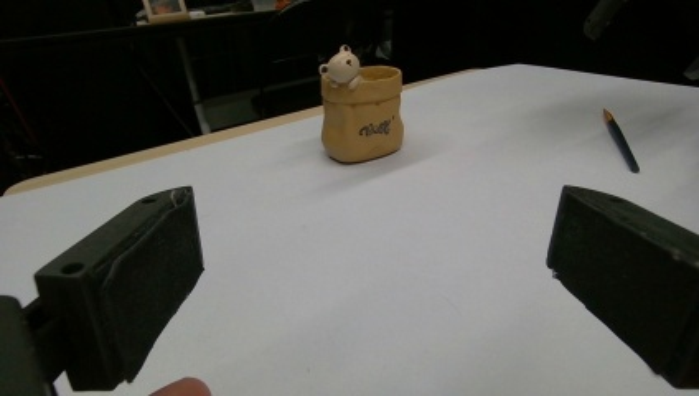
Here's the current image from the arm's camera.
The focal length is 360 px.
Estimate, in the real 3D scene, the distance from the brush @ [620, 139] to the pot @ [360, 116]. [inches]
approximately 9.9 in

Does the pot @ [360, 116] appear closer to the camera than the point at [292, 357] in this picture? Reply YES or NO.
NO

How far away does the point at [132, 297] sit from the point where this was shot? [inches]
approximately 2.6 in

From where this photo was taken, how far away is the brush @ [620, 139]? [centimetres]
approximately 33.9 cm

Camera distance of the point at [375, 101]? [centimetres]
approximately 32.6 cm

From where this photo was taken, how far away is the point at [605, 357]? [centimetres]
approximately 16.1 cm

